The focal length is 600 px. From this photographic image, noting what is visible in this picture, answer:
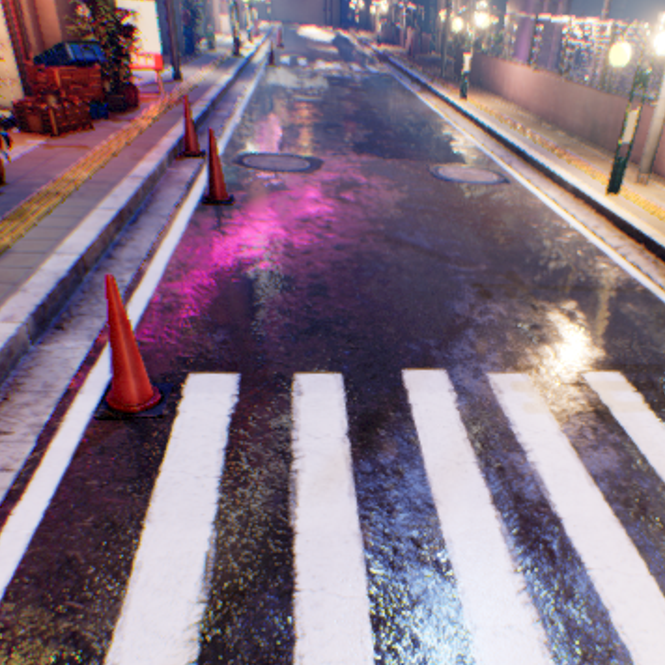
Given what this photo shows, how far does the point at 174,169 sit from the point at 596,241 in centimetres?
616

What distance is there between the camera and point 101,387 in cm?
428

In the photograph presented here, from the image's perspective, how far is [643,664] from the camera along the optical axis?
7.35 feet

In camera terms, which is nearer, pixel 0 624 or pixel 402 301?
pixel 0 624

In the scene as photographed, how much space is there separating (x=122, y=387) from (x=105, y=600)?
5.08ft

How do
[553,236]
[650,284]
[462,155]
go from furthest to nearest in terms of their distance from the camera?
[462,155]
[553,236]
[650,284]

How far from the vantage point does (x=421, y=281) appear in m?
6.22

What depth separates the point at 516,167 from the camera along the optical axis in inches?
461

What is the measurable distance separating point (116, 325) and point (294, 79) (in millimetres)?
20224

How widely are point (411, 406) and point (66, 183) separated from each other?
18.5ft

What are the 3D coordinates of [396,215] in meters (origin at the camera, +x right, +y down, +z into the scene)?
(0.92, -1.52, 8.31)

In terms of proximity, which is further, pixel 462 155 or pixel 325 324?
pixel 462 155

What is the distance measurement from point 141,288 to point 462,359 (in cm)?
295

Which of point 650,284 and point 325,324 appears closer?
point 325,324

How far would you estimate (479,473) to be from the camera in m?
3.43

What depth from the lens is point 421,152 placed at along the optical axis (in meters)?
12.4

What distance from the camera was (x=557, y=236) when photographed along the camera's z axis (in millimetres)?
7871

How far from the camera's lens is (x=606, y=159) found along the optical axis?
11963 millimetres

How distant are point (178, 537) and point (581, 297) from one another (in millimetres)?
4681

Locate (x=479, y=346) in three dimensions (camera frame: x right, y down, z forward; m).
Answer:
(1.25, 0.12, 4.94)

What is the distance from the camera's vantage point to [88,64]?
11057mm

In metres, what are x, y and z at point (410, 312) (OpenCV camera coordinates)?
(0.73, -0.16, 5.51)

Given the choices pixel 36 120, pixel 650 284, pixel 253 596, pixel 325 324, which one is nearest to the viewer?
pixel 253 596
